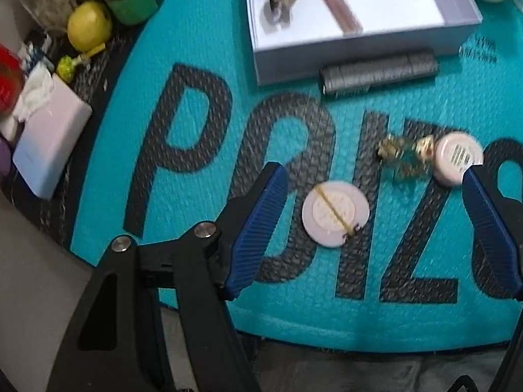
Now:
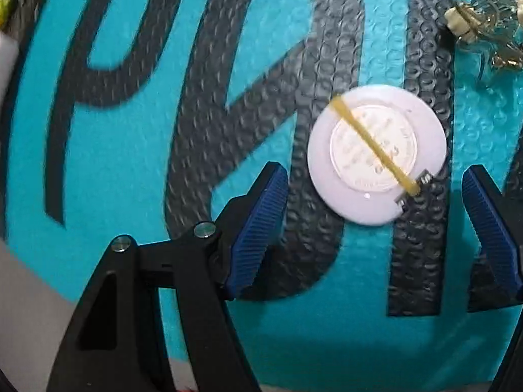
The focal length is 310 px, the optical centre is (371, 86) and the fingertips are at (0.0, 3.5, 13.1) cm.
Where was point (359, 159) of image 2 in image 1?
[326, 215]
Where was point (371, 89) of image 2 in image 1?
[334, 182]
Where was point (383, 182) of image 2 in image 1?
[337, 226]
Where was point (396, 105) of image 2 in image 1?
[346, 191]
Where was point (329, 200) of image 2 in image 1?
[310, 233]
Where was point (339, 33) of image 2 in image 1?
[321, 149]
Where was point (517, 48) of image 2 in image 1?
[414, 167]
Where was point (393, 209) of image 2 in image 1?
[341, 240]
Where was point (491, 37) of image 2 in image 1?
[399, 160]
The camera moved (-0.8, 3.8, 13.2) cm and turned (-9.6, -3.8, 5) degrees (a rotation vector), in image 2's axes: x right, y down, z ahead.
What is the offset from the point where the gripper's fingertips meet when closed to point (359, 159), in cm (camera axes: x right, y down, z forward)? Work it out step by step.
In image 1: (326, 215)
Lens distortion: small
Without the rotation = (326, 215) rotated by (9.6, 3.8, -5) degrees = (357, 159)
Parallax in x = 357 - 359 = -2 px, too small to triangulate
Estimated depth: about 11.5 cm
Right of the camera = (x - centre x) * depth / focal length = (359 - 371) * 11.5 / 310 = -0.4 cm
Down from the camera = (y - centre y) * depth / focal length = (159 - 86) * 11.5 / 310 = 2.7 cm
From the fingertips = (right, down, depth) - fingertips = (-0.4, 2.7, 11.5) - (0.0, 3.5, 13.1) = (-0.4, -0.8, -1.6) cm
Would closing now pinch that exact spot? maybe
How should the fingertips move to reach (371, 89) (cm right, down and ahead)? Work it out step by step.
In image 1: (334, 182)
Lens distortion: too large to triangulate
Estimated depth: about 12.3 cm
Right of the camera = (x - centre x) * depth / focal length = (371 - 371) * 12.3 / 310 = 0.0 cm
Down from the camera = (y - centre y) * depth / focal length = (89 - 86) * 12.3 / 310 = 0.1 cm
From the fingertips = (right, down, depth) - fingertips = (0.0, 0.1, 12.3) - (0.0, 3.5, 13.1) = (0.0, -3.4, -0.8) cm
Would closing now pinch that exact spot? no
